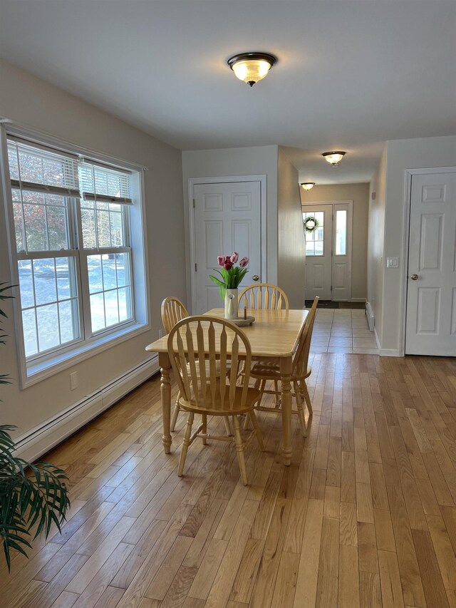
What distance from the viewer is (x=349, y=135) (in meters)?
4.41

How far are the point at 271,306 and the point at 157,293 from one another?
1.17m

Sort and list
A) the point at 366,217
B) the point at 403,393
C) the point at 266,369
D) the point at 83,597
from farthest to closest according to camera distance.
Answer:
the point at 366,217
the point at 403,393
the point at 266,369
the point at 83,597

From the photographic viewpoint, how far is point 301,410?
301 cm

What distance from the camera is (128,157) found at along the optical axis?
3.87 m

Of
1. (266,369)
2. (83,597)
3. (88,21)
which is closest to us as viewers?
(83,597)

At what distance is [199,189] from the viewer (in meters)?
5.17

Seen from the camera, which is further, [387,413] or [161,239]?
[161,239]

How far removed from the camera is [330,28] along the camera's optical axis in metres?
2.15

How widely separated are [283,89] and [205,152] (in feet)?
7.23

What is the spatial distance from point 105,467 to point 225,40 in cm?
246

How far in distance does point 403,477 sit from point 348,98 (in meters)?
2.60

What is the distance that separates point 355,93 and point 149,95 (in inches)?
57.6

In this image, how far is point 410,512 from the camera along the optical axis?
219 cm

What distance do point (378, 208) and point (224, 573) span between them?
16.3 feet

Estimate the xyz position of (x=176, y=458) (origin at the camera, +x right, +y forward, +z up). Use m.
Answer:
(-0.32, 2.73, -0.96)

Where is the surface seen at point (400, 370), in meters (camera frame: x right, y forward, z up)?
(1.73, 4.44, -0.67)

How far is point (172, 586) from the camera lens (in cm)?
174

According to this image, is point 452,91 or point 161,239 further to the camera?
point 161,239

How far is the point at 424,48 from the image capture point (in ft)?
7.89

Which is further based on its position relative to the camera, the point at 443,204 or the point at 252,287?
the point at 443,204

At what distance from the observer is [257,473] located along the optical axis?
8.39 ft

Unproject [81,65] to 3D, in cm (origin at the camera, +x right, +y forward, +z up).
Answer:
(-84, 254, 137)
